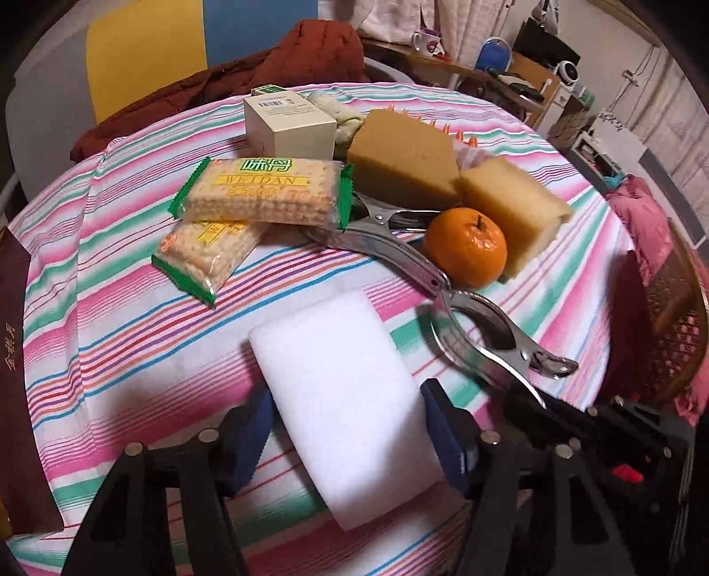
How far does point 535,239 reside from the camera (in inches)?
5.41

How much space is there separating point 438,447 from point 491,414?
6.4cm

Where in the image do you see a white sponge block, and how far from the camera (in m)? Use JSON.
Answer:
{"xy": [341, 399], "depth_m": 0.103}

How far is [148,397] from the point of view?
106 mm

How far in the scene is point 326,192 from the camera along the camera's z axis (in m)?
0.139

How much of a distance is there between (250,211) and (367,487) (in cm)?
14.7

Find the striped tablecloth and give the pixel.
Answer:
(111,332)

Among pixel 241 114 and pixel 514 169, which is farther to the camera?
pixel 241 114

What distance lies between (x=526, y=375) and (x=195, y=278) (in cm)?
18.4

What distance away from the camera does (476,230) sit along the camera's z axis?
132 mm

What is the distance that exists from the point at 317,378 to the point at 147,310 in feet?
0.365

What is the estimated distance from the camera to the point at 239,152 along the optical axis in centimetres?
21.2

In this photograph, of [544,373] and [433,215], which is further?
[433,215]

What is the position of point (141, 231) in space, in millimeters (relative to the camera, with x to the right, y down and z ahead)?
(-154, -58, 153)

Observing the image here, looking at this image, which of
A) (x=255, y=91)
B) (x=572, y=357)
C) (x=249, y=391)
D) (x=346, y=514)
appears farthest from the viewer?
(x=255, y=91)

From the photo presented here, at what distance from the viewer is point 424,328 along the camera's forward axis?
5.84 inches

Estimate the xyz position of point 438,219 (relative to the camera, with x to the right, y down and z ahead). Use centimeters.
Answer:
(5.2, -5.2, 14.6)

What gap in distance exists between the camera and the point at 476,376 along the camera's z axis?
13.8 cm

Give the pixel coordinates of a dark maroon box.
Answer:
(13, 355)

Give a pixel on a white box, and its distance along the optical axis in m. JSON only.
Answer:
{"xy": [288, 124], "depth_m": 0.157}

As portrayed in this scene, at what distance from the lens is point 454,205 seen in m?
0.161
